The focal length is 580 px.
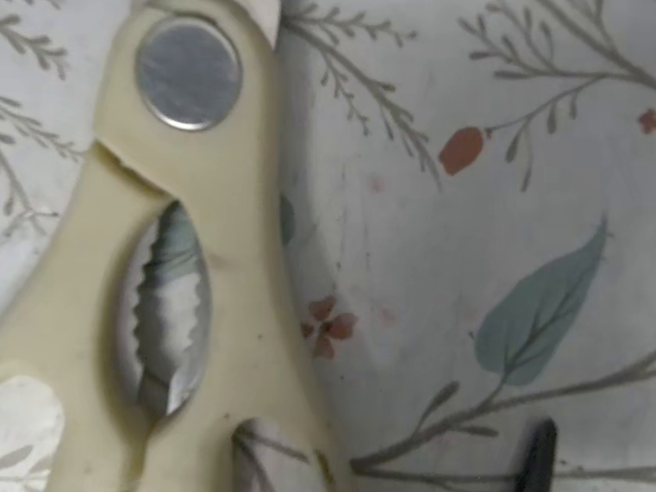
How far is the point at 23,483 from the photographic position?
4.38 inches

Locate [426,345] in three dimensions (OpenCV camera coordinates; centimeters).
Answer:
(1.8, 1.7, 10.5)

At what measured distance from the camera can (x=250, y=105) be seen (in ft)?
0.307

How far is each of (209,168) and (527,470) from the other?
77 mm

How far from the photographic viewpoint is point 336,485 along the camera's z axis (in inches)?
4.17

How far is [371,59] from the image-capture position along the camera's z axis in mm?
96

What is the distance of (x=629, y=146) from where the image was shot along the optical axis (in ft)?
0.318

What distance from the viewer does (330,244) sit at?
0.102 metres

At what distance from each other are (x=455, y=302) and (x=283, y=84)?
46mm

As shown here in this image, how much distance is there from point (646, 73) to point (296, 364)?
76mm

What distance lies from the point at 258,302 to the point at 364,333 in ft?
0.066

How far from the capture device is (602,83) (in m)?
0.095

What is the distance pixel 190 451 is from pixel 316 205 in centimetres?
4.5

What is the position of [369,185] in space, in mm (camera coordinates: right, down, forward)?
(7, -10, 100)

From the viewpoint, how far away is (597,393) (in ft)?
0.344

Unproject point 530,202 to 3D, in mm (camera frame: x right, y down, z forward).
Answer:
(36, -7, 99)

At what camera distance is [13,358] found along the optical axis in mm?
102
